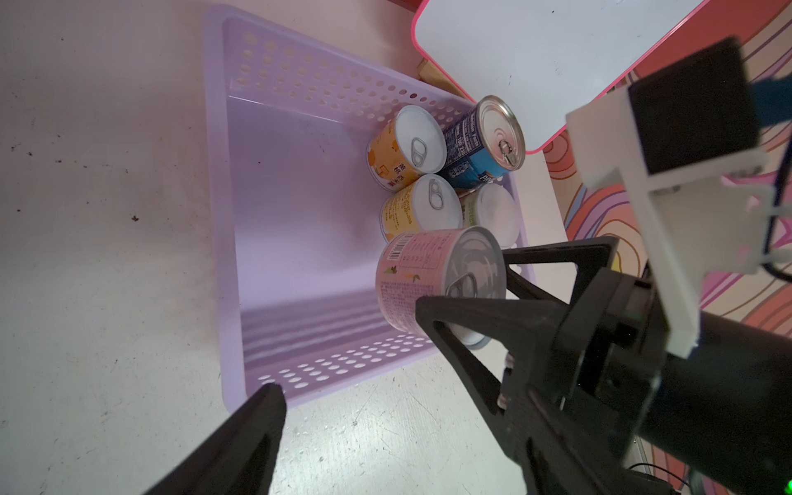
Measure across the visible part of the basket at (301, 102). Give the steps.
Physical span ≈ 25.5 cm
Opposite edges: (336, 48), (352, 383)
Apparent span = √((352 − 336)² + (383 − 48)²) = 335 px
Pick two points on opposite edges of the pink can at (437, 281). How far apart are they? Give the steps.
Physical span ≈ 8.9 cm
Opposite edges: (376, 287), (505, 275)
Apparent span = √((505 − 376)² + (287 − 275)²) = 130 px
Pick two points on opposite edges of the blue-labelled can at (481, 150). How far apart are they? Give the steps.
Physical span ≈ 7.7 cm
Opposite edges: (457, 122), (503, 175)
Apparent span = √((503 − 457)² + (175 − 122)²) = 70 px
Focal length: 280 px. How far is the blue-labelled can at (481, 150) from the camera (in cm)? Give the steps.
Distance from the camera = focal length × physical span / apparent span = 280 × 7.7 / 70 = 30.8 cm
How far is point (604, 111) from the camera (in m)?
0.107
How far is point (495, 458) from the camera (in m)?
0.364
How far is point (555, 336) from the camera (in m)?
0.102
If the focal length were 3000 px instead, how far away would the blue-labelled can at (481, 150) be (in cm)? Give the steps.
Distance from the camera = focal length × physical span / apparent span = 3000 × 7.7 / 70 = 330.0 cm
